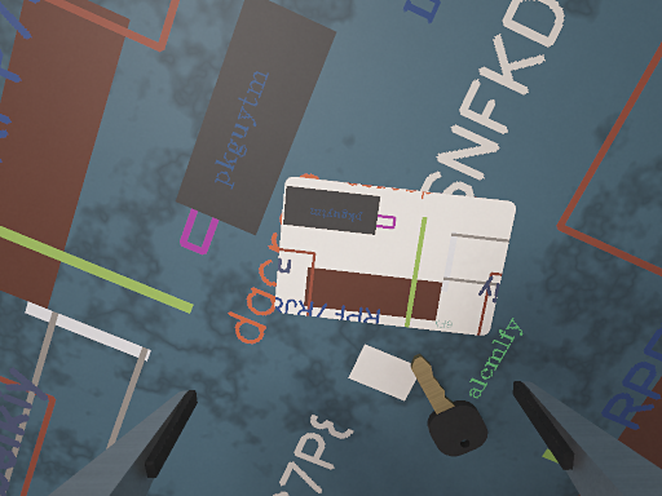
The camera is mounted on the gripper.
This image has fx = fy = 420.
Where along the depth axis is point 1,165, counting from the camera (meters)? Number only.
0.158

Where along the depth axis is point 223,54, counting from the camera (meters)? Number only.
0.147

distance from camera to point 477,340 (meters)? Number only.
0.169

So is the key at 449,415 further from the camera than 0.3 metres, would you say? Write 1 for yes and 0 for no.
0

What's the depth of the card at 391,255 in this frame (meters)? Number only.
0.161

